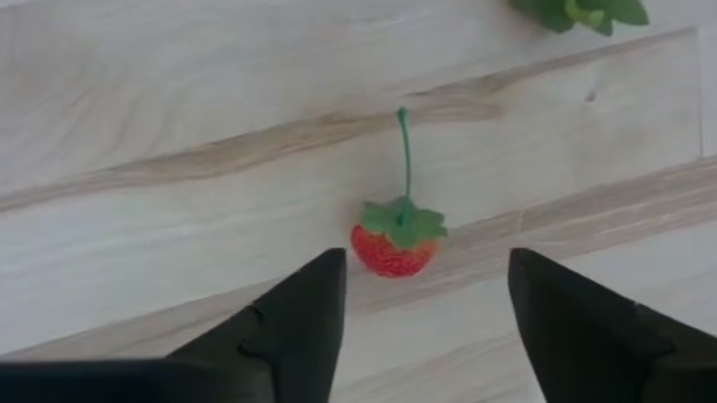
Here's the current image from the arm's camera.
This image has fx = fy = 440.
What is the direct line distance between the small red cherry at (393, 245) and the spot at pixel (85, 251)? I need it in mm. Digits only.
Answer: 93
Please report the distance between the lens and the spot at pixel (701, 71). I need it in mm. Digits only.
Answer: 143
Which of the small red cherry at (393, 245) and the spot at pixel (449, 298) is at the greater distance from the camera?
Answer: spot at pixel (449, 298)
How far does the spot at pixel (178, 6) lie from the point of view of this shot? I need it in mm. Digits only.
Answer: 124
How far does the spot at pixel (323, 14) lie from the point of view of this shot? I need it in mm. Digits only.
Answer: 128
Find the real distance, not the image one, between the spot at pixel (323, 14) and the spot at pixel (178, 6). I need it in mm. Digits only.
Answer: 39
